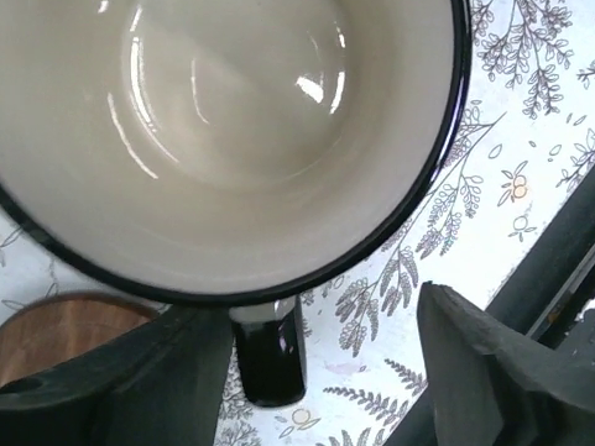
pixel (15, 106) depth from viewpoint: 9.6 cm.
depth at pixel (1, 257): 20.4 cm.
pixel (398, 421) range from camera: 22.3 cm.
pixel (442, 24) z distance from camera: 9.1 cm.
